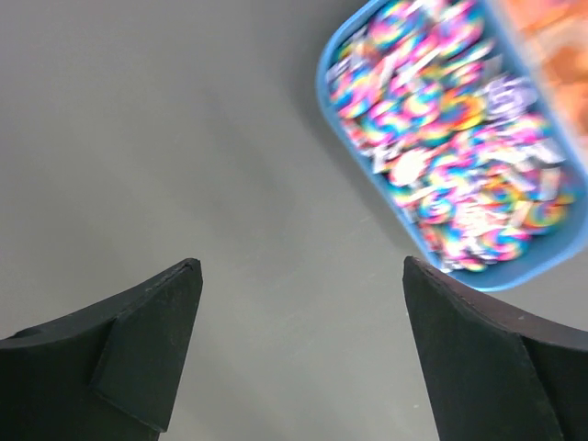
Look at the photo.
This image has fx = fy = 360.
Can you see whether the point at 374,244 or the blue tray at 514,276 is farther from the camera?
The point at 374,244
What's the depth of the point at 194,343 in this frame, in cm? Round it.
31 centimeters
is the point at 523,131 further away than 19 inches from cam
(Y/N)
N
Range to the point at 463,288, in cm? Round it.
11 centimeters
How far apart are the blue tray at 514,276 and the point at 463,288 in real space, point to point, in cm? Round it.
15 centimeters
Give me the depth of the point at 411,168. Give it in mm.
222 millimeters
